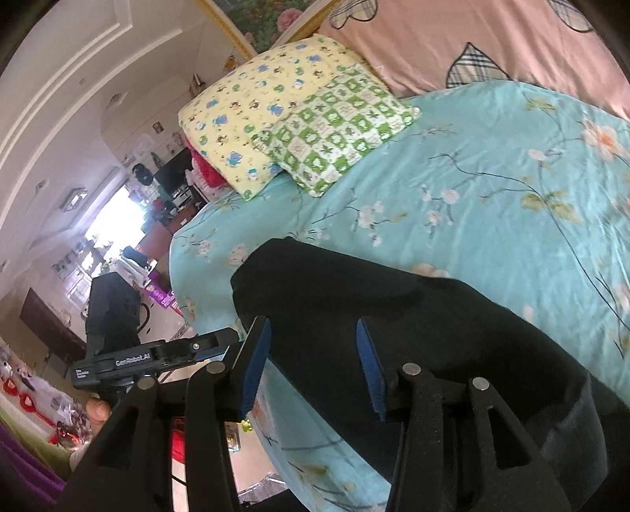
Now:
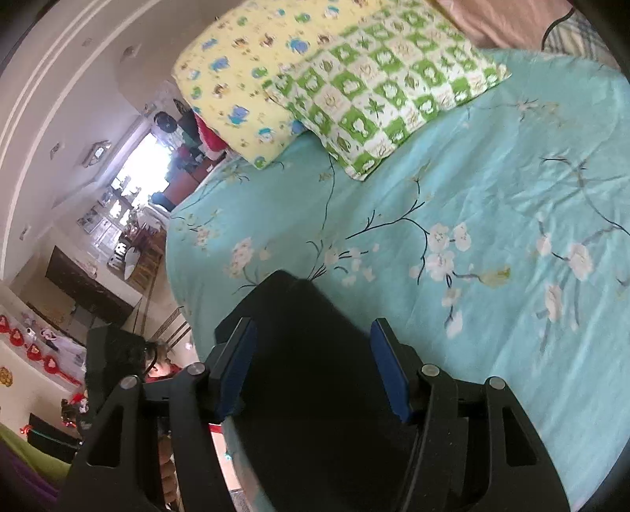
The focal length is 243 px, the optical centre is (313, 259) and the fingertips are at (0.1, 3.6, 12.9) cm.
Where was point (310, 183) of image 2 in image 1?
[285, 204]
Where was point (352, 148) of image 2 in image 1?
[313, 178]
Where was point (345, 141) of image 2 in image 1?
[308, 174]
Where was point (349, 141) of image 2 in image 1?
[310, 173]
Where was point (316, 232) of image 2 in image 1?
[292, 227]
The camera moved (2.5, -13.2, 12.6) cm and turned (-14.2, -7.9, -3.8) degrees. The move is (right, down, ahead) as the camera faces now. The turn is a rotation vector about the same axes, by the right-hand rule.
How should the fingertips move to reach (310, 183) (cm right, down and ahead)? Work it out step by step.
Match in image 1: (285, 204)
Lens distortion: small
With the camera's turn undone = (285, 204) rotated by (14.2, 7.9, 3.8) degrees = (324, 135)
Shift in y = 135 - 183 = -48 px
Pixels from centre = 135 - 259 = -124 px
Depth = (focal length * move down - pixels from centre * move ahead) / shift = (243 * (-13.2) - (-124) * 12.6) / (-48) = (-3207.6 - (-1562.4)) / (-48) = -1645.2 / (-48) = 34.3 cm
Right of the camera ≈ -0.4 cm
Down from the camera ≈ -11.2 cm
Offset = (right, down, depth) - fingertips = (-0.4, -11.2, 34.3) - (0.1, 3.6, 12.9) = (-0.5, -14.8, 21.4) cm
Between the fingers? no
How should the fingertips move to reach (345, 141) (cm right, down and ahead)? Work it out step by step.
Match in image 1: (308, 174)
Lens distortion: too large to triangulate
Estimated depth ≈ 29.9 cm
Right of the camera ≈ 4.4 cm
Down from the camera ≈ -15.9 cm
Offset = (right, down, depth) - fingertips = (4.4, -15.9, 29.9) - (0.1, 3.6, 12.9) = (4.3, -19.5, 17.0) cm
Between the fingers? no
